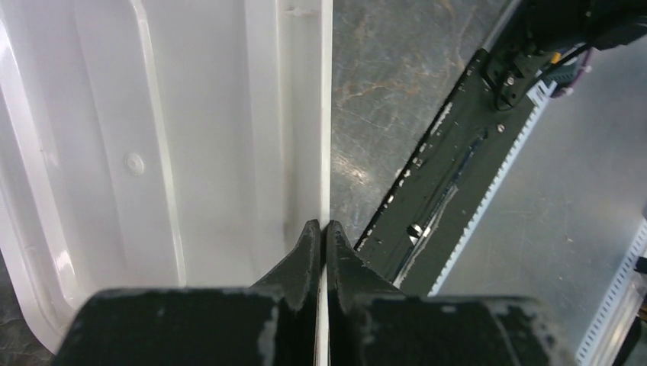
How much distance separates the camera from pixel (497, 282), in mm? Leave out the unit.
433

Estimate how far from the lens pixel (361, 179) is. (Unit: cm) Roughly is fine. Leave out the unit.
33

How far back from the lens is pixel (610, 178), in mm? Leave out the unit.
512

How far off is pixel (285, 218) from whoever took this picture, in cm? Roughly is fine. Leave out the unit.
15

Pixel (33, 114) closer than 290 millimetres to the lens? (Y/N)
Y

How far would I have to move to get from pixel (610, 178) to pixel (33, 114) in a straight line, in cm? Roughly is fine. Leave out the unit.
69

